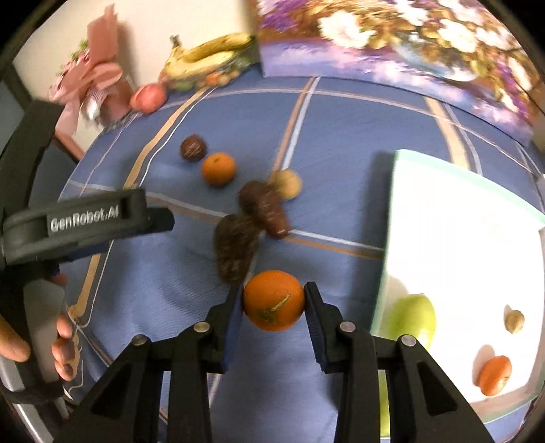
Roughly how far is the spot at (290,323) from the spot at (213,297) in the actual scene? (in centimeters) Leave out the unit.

8.6

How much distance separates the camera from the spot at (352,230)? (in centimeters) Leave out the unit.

16.6

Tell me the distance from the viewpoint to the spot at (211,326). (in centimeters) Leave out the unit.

7.6

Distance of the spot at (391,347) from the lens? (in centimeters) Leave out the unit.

6.6

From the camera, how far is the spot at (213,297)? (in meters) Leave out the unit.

0.167

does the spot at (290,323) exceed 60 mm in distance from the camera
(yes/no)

Yes.

